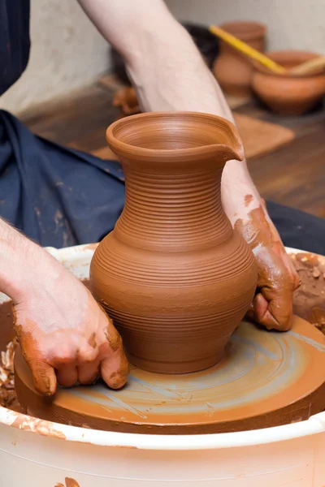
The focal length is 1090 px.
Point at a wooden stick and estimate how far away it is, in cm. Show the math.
Location: (247, 49)
Endpoints: (210, 27), (284, 72)
Span in the image = sqrt((284 - 210)^2 + (72 - 27)^2) = 87 px
Physical span: about 16.9 cm
Distance from the camera = focal length * physical span / span in the image = 1090 * 16.9 / 87 = 211.7 cm
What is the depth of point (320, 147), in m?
1.920
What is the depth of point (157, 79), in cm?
114.5
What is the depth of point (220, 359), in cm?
99.2
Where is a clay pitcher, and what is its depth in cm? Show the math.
Location: (173, 243)
Endpoints: (173, 112), (175, 372)
Span in the image = sqrt((175 - 173)^2 + (372 - 112)^2) = 260 px
Physical span: about 22.7 cm
Distance from the camera = focal length * physical span / span in the image = 1090 * 22.7 / 260 = 95.2 cm
